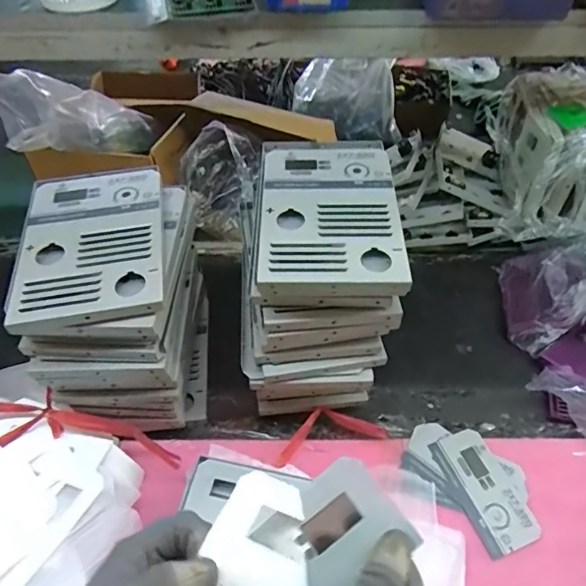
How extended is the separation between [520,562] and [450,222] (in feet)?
1.787

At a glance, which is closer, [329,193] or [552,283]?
[329,193]

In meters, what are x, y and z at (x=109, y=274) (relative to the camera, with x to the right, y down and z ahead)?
(-0.191, -0.020, 0.503)

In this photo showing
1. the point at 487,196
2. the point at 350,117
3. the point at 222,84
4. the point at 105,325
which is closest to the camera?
the point at 105,325

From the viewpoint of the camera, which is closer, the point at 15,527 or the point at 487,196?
the point at 15,527

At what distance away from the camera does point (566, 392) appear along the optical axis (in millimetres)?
660

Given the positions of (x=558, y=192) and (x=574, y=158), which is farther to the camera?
(x=558, y=192)

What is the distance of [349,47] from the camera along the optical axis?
72.7 cm

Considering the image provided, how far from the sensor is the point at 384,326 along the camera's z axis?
1.764 ft

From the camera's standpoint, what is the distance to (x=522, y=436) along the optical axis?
669mm

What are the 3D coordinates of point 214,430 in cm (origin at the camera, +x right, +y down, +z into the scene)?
(-10.9, 19.2, 67.2)

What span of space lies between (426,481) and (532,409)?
0.204 metres

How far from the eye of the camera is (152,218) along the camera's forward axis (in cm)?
55.3

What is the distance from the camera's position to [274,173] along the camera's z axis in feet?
1.897

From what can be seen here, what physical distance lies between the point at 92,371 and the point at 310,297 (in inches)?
10.18

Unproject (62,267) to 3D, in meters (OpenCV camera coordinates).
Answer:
(-0.247, -0.027, 0.517)

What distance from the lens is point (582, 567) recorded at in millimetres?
554

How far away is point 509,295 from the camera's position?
815 millimetres

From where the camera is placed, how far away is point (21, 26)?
0.659 meters

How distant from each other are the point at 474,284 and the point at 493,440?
0.297 m

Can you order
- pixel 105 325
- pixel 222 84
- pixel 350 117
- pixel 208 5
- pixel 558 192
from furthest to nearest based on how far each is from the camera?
pixel 222 84
pixel 350 117
pixel 558 192
pixel 208 5
pixel 105 325

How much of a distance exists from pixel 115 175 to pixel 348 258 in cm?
32.6

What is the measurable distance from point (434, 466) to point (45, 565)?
0.468 meters
